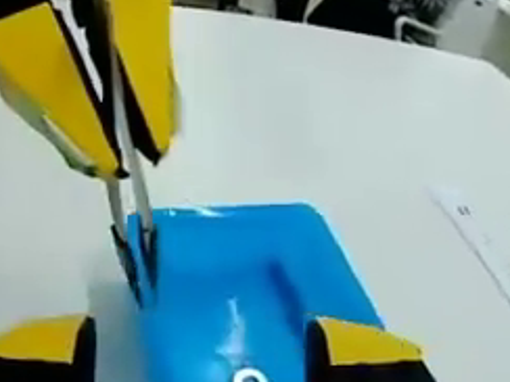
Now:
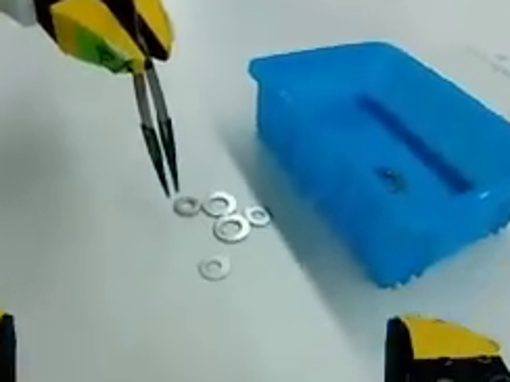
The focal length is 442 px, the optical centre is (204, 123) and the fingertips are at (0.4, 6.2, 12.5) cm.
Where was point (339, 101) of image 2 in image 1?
[239, 266]
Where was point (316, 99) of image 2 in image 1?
[210, 262]
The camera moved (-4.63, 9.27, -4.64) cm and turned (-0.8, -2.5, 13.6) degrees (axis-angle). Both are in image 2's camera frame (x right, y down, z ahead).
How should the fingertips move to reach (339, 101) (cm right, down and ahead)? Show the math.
Same point in image 1: (239, 266)
Lens distortion: small
With the camera's turn undone = (239, 266) rotated by (0.8, 2.5, -13.6) degrees = (290, 246)
Parallax in y = 246 - 101 = 145 px
Pixels from centre = 246 - 123 = 123 px
Depth = (focal length * move down - pixels from centre * move ahead) / parallax = (442 * 9.27 - 123 * (-4.64)) / 145 = (4097.34 - (-570.72)) / 145 = 4668.06 / 145 = 32.2 cm
Right of the camera ≈ 10.2 cm
Down from the camera ≈ -1.7 cm
Offset = (right, down, depth) - fingertips = (10.2, -1.7, 32.2) - (0.4, 6.2, 12.5) = (9.8, -7.9, 19.7) cm
Between the fingers? no
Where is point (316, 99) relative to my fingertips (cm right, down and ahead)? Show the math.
Same point in image 1: (210, 262)
Lens distortion: small
With the camera's turn undone = (210, 262) rotated by (0.8, 2.5, -13.6) degrees = (261, 248)
Parallax in y = 248 - 99 = 149 px
Pixels from centre = 248 - 123 = 125 px
Depth = (focal length * move down - pixels from centre * move ahead) / parallax = (442 * 9.27 - 125 * (-4.64)) / 149 = (4097.34 - (-580)) / 149 = 4677.34 / 149 = 31.4 cm
Right of the camera ≈ 8.1 cm
Down from the camera ≈ -1.8 cm
Offset = (right, down, depth) - fingertips = (8.1, -1.8, 31.4) - (0.4, 6.2, 12.5) = (7.7, -8.0, 18.9) cm
Between the fingers? no
